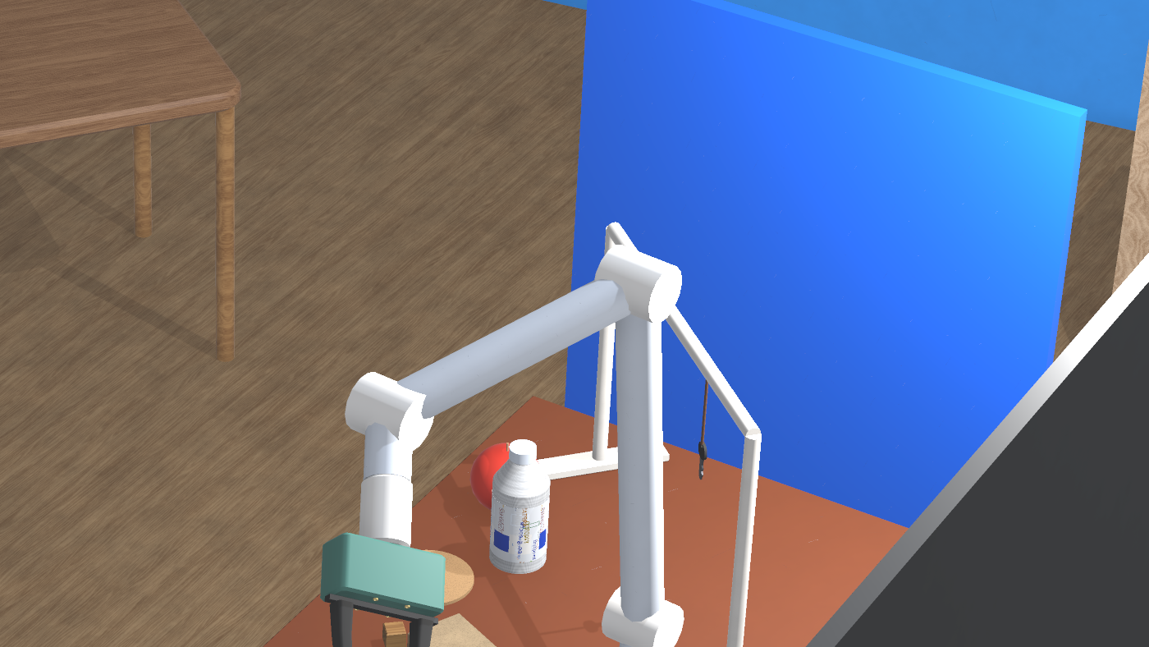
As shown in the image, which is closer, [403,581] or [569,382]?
[403,581]

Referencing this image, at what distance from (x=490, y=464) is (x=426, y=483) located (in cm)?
124.7

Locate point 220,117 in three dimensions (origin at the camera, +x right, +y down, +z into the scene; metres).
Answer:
(-0.509, -0.297, 5.537)

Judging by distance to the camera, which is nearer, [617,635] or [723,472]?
[617,635]

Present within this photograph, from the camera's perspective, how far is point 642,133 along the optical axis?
439.6 cm

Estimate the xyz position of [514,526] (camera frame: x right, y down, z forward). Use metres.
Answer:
(-0.066, 0.221, 4.188)

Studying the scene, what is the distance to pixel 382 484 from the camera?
11.659 feet

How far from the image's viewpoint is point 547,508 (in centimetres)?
420.2

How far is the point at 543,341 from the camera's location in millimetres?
3605

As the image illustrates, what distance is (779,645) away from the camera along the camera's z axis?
13.565 ft

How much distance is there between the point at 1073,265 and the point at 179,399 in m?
1.457

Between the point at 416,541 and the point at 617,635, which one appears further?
the point at 416,541

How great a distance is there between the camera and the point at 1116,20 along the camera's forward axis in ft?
21.004

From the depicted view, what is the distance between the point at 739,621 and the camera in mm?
4024

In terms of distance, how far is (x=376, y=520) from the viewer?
11.616ft

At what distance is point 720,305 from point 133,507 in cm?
128.9

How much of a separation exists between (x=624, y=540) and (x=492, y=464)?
1.582 ft

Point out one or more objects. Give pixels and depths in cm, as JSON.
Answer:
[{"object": "bottle", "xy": [519, 511], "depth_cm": 417.7}]
